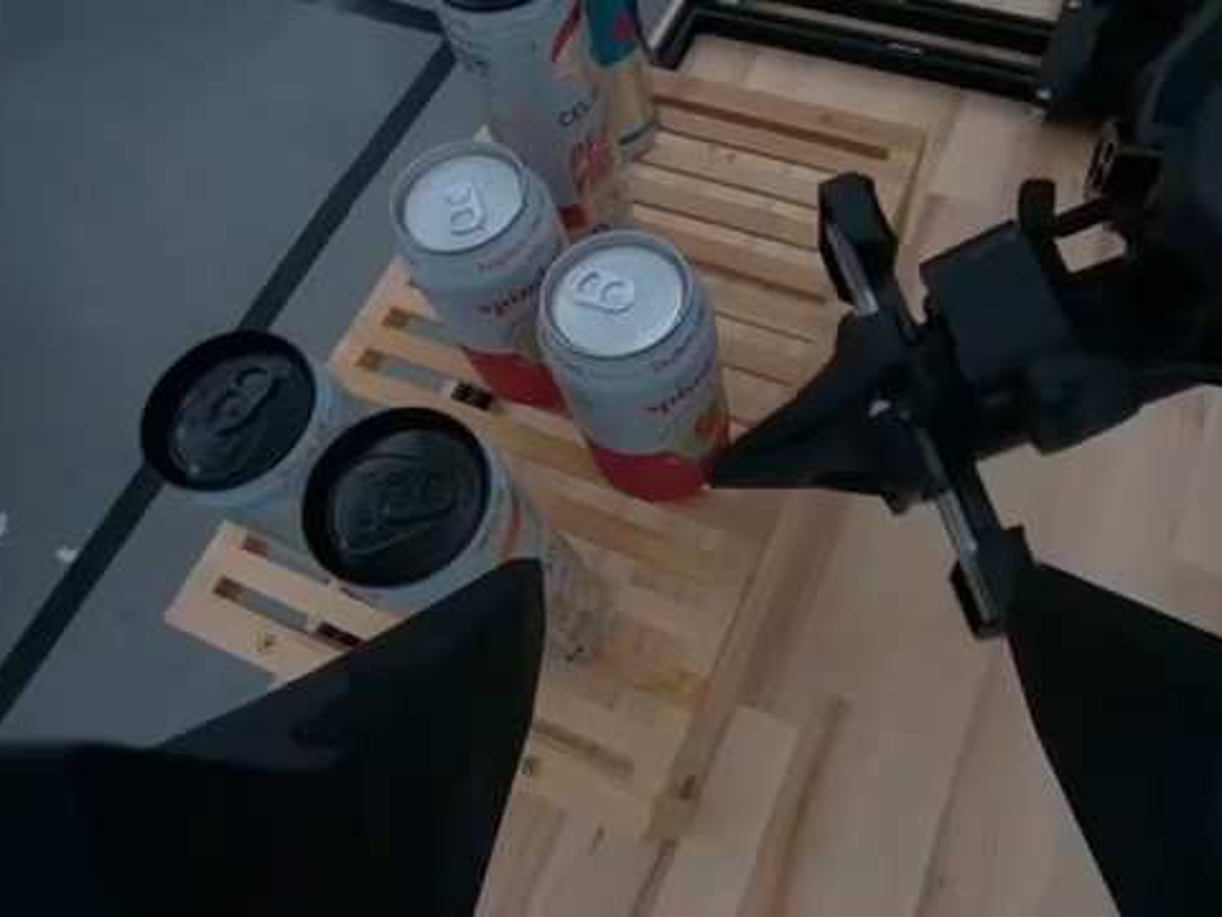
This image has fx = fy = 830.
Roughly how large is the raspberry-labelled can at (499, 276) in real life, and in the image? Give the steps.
Real size ≈ 12.0 cm
Edge pixels: (435, 148), (559, 396)
Size in pixels = √((559 - 435)² + (396 - 148)²) = 277 px
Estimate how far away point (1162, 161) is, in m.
0.256
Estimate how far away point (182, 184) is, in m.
1.883
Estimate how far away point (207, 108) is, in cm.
197.3
